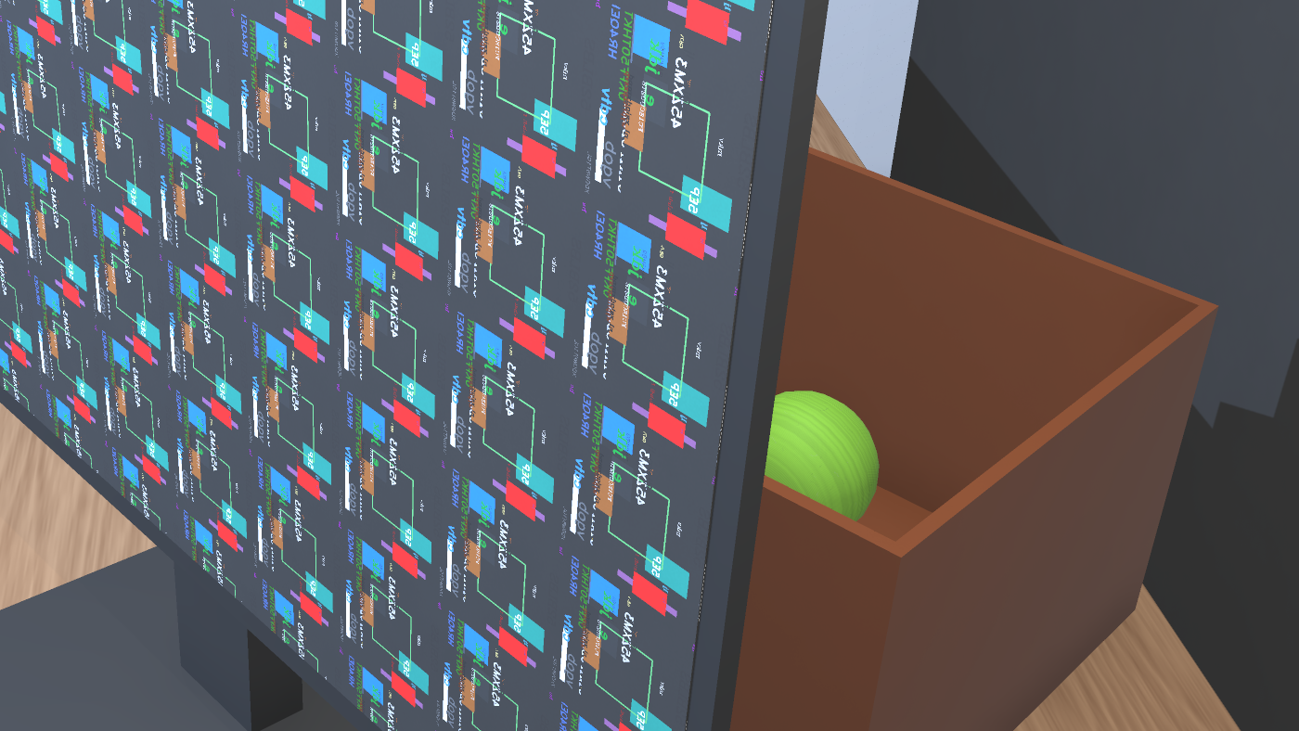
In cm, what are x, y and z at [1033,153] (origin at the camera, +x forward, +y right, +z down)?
(161.5, 34.2, -18.9)

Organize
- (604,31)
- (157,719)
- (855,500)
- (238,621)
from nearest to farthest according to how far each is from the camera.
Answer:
1. (604,31)
2. (238,621)
3. (157,719)
4. (855,500)

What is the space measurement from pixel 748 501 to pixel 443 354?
0.120 metres

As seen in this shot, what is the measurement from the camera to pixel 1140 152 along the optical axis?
141.3cm

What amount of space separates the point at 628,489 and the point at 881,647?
0.187 meters

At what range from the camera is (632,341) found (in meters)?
0.466

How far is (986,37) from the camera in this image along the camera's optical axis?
1.712m

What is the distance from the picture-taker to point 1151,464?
2.658ft

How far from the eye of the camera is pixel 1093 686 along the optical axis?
831mm

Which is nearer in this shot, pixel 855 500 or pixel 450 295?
pixel 450 295

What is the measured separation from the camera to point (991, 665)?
29.17 inches

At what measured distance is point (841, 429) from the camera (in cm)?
82.9

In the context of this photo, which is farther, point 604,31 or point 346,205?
point 346,205

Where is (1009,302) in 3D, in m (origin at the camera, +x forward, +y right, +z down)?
(0.859, 0.171, -0.030)

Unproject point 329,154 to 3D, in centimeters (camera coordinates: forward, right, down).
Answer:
(54.6, -9.6, -6.4)

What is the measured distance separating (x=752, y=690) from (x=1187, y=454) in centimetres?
75.8

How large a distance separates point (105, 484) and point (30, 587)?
0.110 metres

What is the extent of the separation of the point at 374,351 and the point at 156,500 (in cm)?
20.1

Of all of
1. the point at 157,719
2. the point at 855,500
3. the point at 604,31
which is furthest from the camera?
the point at 855,500

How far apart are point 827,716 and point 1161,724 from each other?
0.723 ft

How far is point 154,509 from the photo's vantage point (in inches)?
28.48

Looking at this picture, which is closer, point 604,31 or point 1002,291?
point 604,31

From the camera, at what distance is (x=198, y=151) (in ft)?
1.987
